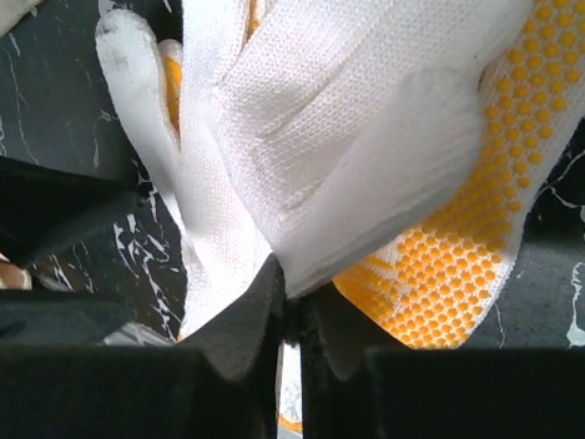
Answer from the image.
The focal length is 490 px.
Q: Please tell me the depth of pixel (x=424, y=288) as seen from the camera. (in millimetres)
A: 169 mm.
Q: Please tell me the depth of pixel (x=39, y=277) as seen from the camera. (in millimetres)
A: 400 mm.
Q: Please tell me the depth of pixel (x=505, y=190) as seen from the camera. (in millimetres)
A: 133 mm.
